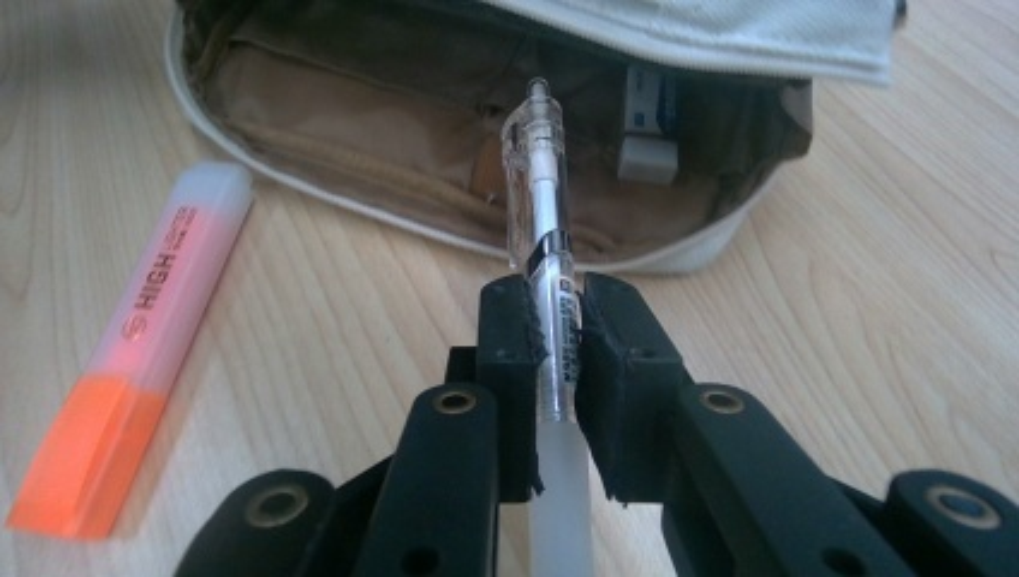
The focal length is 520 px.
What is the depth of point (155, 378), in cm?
15.1
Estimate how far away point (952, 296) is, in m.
0.16
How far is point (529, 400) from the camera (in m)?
0.07
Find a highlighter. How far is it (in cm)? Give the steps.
Pixel: (87, 462)
Endpoints: (53, 534), (224, 165)
Size in pixels = sqrt((224 - 53)^2 + (534 - 165)^2) = 407 px
Actual size: about 11.5 cm
Depth = focal length * actual size / size in pixels = 520 * 11.5 / 407 = 14.7 cm
